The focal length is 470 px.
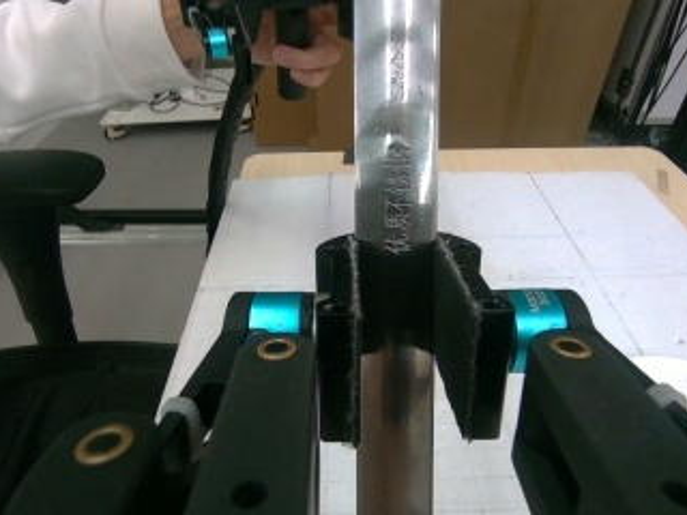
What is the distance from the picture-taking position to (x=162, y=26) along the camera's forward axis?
15.07 inches

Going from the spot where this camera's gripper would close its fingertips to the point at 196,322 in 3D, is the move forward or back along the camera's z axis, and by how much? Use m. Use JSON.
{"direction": "forward", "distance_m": 0.298}

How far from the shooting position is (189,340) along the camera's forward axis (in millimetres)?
394

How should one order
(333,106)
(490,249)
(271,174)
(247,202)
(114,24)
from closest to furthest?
(114,24) → (490,249) → (247,202) → (271,174) → (333,106)

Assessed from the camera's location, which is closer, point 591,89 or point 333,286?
point 333,286

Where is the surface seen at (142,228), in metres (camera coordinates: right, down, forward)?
(-0.736, -0.106, 1.711)

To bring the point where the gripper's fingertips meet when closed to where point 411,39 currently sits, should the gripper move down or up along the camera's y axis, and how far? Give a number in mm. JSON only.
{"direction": "up", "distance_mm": 50}

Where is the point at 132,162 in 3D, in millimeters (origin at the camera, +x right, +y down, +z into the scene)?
(-1000, -452, 2205)

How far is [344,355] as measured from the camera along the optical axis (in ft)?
0.26

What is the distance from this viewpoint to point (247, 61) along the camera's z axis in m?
0.26

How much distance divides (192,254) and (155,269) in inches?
5.00

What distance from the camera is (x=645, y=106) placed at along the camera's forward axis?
1.31 meters

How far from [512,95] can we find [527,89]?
0.239 ft

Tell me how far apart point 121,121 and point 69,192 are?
2214mm

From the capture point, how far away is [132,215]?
1.71 meters

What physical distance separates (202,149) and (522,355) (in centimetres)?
240.5

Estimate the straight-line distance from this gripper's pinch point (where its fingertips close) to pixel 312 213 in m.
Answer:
0.44

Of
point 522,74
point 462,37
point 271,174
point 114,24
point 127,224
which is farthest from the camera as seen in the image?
point 522,74

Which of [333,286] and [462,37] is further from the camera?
[462,37]

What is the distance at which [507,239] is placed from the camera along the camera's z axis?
1.643 feet

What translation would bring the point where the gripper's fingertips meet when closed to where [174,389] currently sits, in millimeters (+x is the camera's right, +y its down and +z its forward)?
(-137, 94, 242)

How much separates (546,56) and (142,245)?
1.85m

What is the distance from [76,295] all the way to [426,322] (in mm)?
1595

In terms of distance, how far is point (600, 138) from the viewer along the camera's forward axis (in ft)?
7.88

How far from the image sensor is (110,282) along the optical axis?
1.49 metres

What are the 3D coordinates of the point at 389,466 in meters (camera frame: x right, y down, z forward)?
(0.011, 0.050, 0.110)

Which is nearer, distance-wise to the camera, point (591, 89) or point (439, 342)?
point (439, 342)
